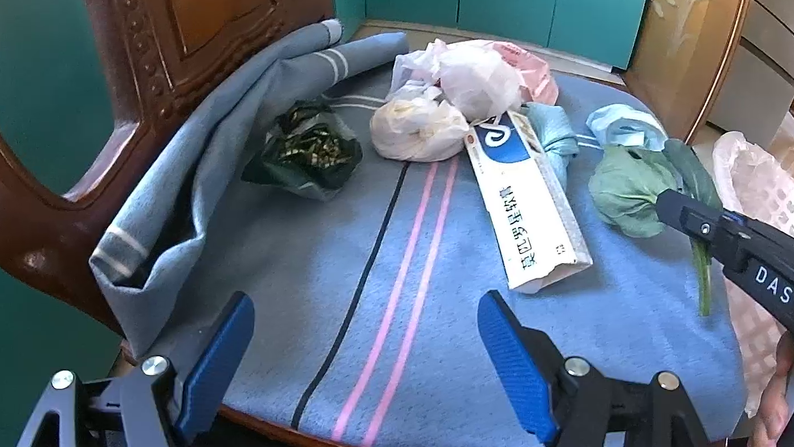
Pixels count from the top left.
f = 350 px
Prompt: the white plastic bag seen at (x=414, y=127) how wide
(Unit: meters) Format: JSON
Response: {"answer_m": 0.070}

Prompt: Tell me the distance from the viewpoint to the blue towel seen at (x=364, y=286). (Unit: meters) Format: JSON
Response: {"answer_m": 0.198}

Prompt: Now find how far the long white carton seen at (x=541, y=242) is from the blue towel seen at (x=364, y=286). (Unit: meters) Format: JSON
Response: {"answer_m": 0.104}

